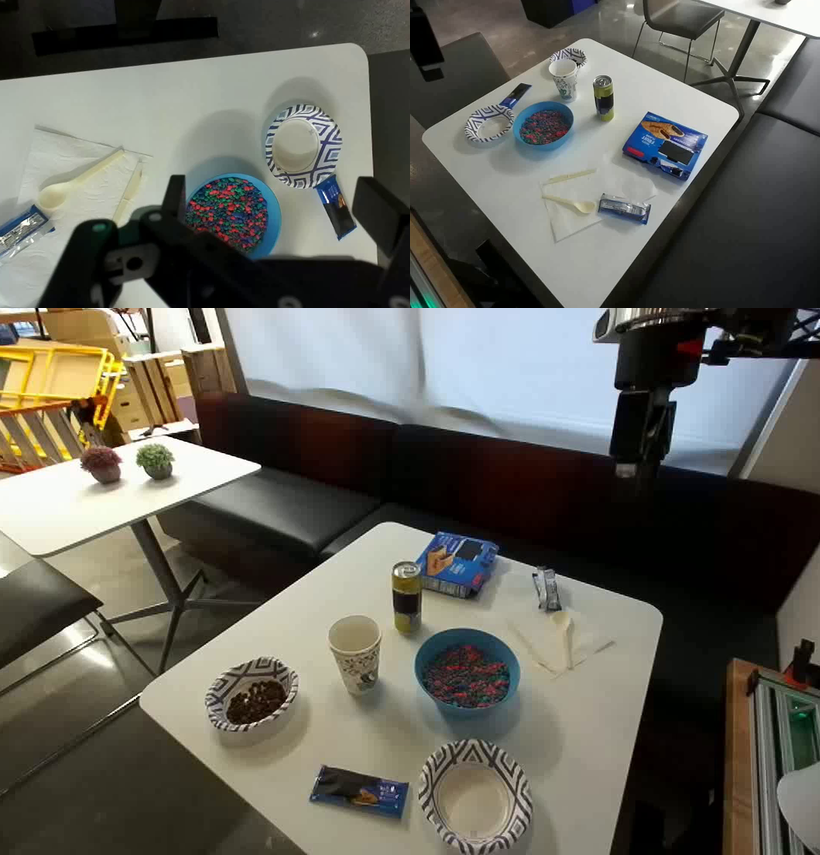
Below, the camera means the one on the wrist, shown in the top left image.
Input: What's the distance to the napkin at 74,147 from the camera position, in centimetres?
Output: 49.1 centimetres from the camera.
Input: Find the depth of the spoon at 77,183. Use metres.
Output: That's 0.494 metres.
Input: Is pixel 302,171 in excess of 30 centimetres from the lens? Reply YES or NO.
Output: YES
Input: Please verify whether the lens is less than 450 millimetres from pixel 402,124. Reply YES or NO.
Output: NO
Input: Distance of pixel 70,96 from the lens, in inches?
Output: Looks like 18.9 inches.
